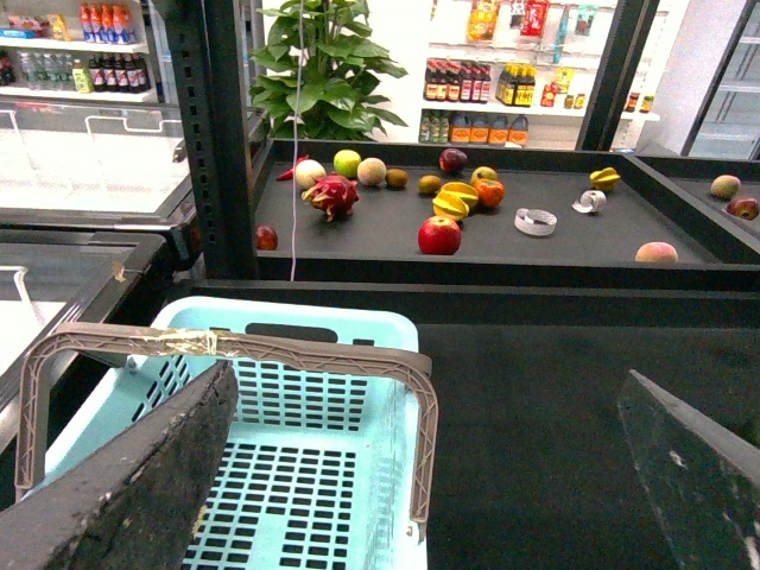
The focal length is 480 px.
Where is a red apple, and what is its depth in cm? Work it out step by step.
Position in the image: (439, 236)
Edge pixels: (418, 235), (460, 235)
Size in the image = 460 - 418 = 42 px
Actual size: about 9.1 cm
Distance from the camera = focal length * actual size / size in the image = 480 * 9.1 / 42 = 104.0 cm
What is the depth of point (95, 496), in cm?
6.2
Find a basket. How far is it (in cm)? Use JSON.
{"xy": [317, 477], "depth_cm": 57.7}
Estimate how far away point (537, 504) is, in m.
0.579
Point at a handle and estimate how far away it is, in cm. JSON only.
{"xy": [101, 341], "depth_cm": 32.0}
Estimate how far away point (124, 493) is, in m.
0.064
